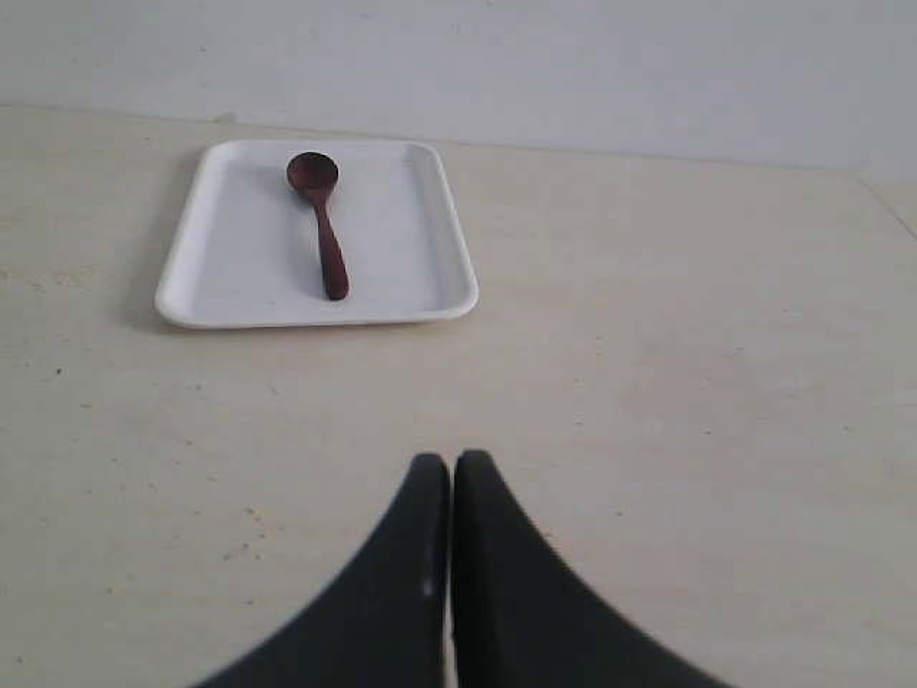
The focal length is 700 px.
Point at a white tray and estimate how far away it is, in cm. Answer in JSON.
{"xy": [244, 268], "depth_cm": 47.1}
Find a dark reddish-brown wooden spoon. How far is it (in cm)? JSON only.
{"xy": [310, 172], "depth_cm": 57.1}
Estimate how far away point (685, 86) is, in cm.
62.7
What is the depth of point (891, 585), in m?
0.312
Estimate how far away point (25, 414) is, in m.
0.356
